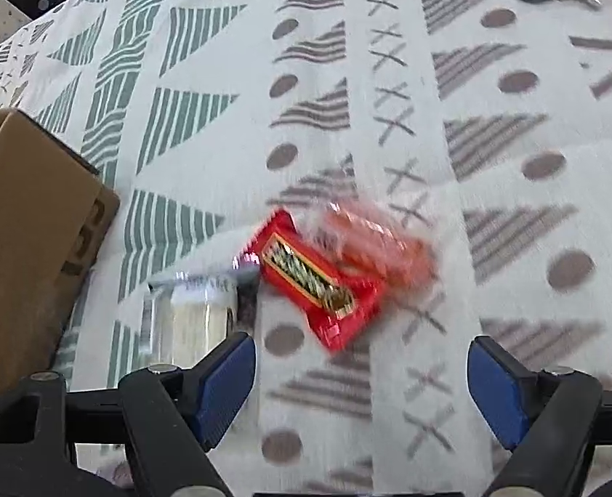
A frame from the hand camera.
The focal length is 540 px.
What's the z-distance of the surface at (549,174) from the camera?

8.0 in or so.

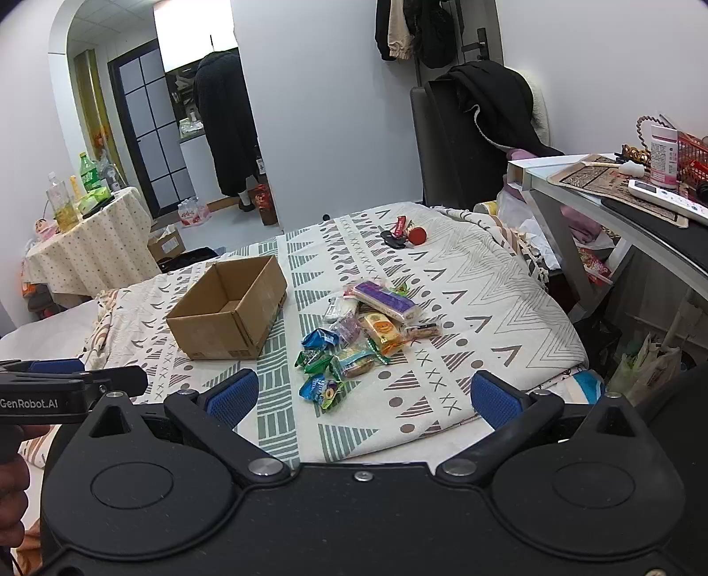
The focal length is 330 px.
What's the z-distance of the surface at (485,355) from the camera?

17.5 in or so.

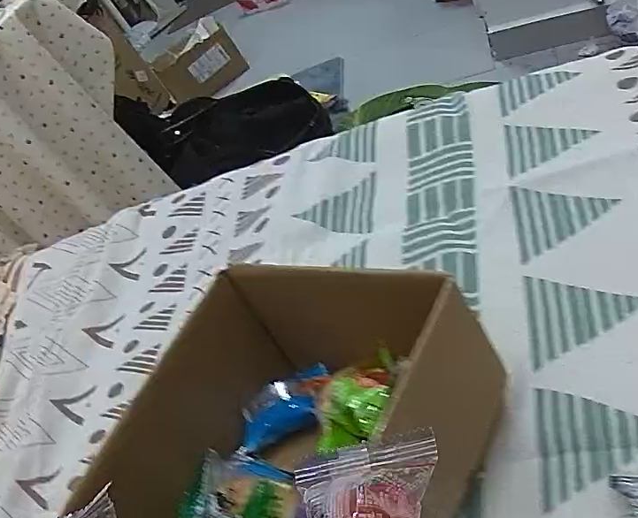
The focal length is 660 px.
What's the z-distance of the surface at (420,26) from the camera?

72.1 in or so.

